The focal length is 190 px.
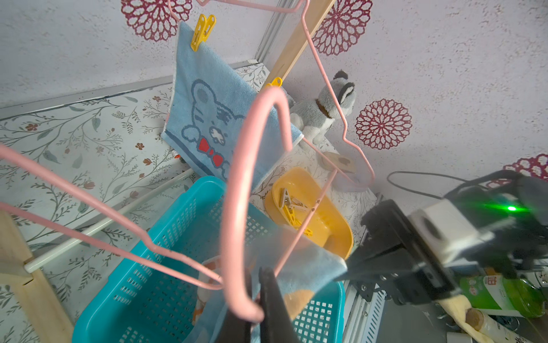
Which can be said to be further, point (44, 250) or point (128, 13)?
point (128, 13)

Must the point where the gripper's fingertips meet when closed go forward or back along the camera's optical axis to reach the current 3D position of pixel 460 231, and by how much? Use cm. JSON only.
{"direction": "forward", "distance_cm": 5.3}

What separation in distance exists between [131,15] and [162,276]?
494 millimetres

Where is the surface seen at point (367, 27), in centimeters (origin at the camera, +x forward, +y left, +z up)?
(59.0, -33.1, 41.3)

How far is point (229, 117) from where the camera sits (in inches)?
13.54

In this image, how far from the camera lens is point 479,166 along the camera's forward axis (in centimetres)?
57.0

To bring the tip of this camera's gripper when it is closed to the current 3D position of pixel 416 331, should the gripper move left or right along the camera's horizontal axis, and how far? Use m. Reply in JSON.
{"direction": "right", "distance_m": 0.053}

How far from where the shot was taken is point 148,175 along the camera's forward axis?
401mm

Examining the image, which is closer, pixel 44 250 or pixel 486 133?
pixel 44 250

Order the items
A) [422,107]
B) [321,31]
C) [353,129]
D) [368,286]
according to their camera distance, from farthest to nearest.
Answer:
1. [353,129]
2. [321,31]
3. [422,107]
4. [368,286]

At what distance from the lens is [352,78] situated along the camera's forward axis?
67.6 centimetres

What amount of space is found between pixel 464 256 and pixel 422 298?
5.7 centimetres

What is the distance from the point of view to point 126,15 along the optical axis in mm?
397

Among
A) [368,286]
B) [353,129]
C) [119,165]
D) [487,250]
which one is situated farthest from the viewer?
[353,129]

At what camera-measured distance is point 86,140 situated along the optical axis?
0.380m

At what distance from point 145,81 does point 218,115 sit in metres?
0.314

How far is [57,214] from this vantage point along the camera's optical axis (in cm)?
31.2

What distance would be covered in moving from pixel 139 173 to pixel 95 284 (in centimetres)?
18.7

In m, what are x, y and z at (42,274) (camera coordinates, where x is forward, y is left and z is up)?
(0.271, 0.311, -0.140)

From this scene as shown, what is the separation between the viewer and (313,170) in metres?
0.633

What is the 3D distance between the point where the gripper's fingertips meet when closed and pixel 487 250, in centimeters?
19.3

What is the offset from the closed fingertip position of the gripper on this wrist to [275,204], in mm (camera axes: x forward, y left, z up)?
(365, -36, -28)

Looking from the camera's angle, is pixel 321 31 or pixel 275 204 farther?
pixel 321 31

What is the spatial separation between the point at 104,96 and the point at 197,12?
306 millimetres

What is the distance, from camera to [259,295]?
0.076 metres

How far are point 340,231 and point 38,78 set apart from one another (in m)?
0.738

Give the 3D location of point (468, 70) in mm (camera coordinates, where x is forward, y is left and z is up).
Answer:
(506, -552, 245)
